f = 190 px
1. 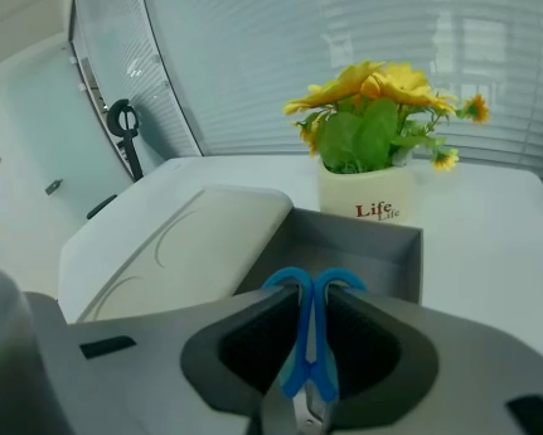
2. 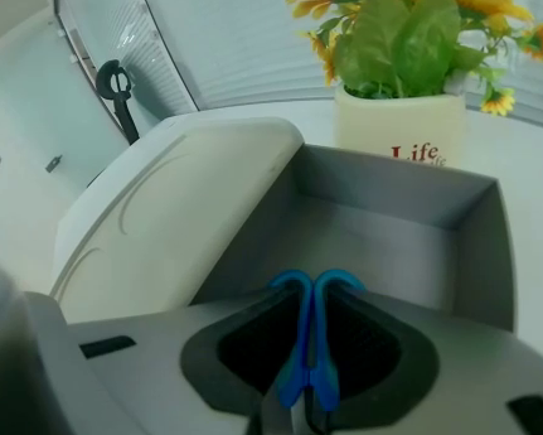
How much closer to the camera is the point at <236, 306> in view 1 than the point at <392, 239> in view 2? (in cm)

3.1 centimeters

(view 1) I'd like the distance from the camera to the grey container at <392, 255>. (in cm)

15.3 centimeters

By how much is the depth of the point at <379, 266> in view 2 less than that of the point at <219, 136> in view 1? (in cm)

45.5 centimeters

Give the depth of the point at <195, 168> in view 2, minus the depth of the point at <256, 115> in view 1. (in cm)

-30.0 centimeters

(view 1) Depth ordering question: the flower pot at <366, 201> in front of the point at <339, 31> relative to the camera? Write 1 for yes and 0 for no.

1

